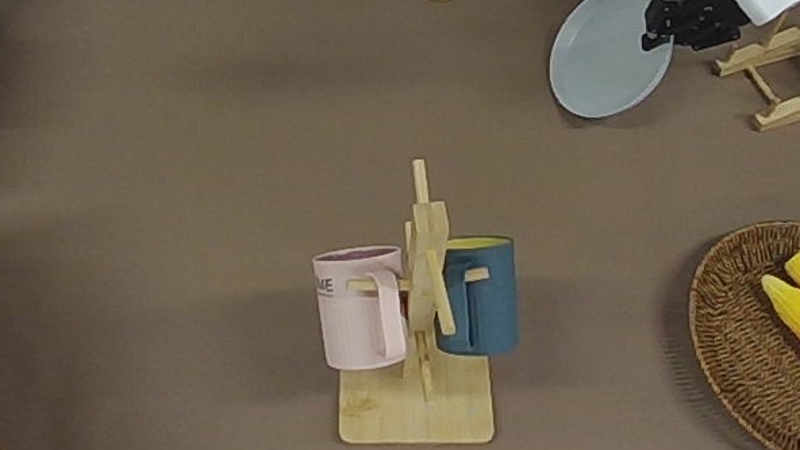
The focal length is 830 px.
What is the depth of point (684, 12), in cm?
97.4
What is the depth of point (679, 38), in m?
1.027
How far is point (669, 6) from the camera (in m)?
0.966
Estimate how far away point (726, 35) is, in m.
1.014
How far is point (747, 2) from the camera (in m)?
0.857
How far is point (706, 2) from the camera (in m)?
0.954
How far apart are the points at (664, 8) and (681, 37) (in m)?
0.078
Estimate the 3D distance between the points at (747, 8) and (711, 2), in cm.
8.2
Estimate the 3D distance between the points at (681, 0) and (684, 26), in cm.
3.9
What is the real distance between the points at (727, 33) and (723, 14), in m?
0.088
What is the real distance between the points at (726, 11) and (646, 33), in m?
0.124
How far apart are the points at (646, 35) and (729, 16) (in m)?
0.122
